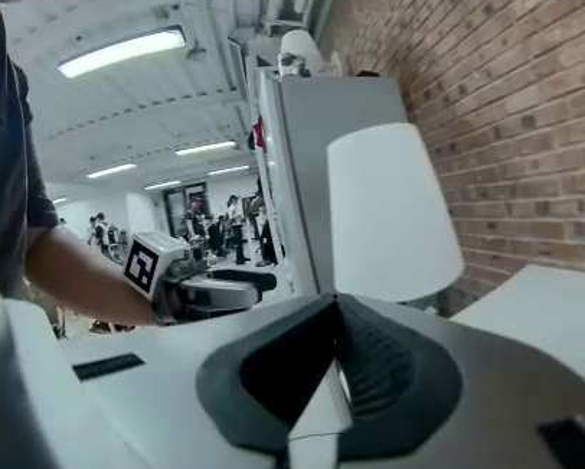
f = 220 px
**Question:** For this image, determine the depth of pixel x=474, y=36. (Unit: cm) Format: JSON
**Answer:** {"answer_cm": 33.5}

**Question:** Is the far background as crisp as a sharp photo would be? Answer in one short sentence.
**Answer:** No, the far background looks soft and blurry.

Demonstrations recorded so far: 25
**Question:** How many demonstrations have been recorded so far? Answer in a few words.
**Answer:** 25 demonstrations

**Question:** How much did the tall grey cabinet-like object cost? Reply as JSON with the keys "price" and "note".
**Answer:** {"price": null, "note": "The photo can't show what it cost."}

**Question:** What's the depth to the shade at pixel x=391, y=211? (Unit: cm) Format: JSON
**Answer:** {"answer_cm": 20.7}

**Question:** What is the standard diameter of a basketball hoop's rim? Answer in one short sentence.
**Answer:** A standard basketball rim is 18 inches (about 46 cm) across on the inside.

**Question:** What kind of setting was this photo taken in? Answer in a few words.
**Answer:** A busy indoor workspace

